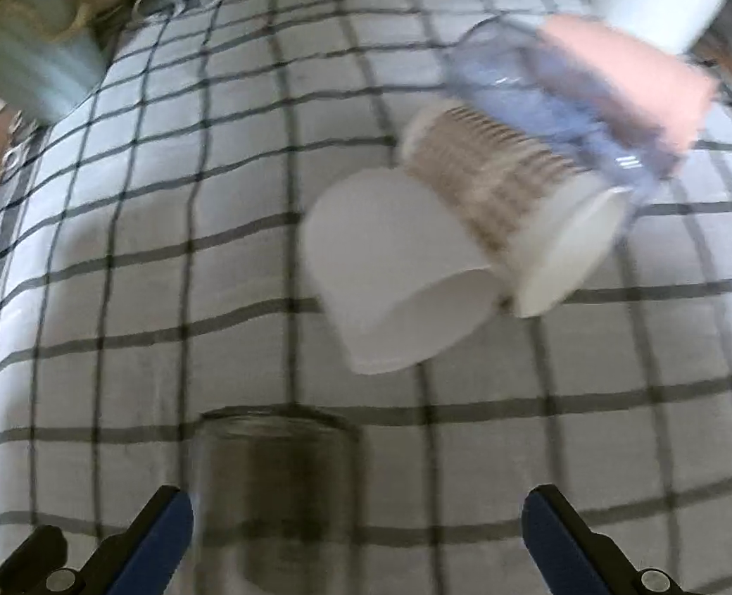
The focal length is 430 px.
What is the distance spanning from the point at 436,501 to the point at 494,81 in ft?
0.647

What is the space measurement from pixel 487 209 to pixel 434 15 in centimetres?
24.3

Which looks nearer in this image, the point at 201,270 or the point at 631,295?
the point at 631,295

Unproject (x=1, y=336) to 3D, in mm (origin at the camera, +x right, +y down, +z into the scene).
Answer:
(-264, 15, 232)

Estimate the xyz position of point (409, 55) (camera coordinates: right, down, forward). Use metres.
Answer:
(0.032, -0.175, 0.277)

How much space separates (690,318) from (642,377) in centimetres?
4.8

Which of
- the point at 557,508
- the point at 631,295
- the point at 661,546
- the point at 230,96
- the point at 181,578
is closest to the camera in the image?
the point at 557,508

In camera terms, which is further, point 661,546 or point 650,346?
point 650,346

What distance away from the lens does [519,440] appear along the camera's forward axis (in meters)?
0.171

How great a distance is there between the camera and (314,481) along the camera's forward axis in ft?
0.573

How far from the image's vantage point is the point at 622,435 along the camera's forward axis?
16.5 centimetres

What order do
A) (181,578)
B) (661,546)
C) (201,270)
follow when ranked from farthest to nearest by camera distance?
(201,270)
(181,578)
(661,546)

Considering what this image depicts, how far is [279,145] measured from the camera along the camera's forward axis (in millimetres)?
253

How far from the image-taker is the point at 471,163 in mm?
166

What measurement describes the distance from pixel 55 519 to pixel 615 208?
1.078 ft

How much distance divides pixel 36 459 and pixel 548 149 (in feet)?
1.033

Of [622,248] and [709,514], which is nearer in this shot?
[709,514]

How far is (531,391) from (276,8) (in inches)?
14.98

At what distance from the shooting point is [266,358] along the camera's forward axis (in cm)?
20.0

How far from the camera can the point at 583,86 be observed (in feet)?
0.565

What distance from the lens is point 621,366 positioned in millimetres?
178

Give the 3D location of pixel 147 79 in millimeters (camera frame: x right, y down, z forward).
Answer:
(-188, -202, 316)

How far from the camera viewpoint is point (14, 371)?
0.219 m
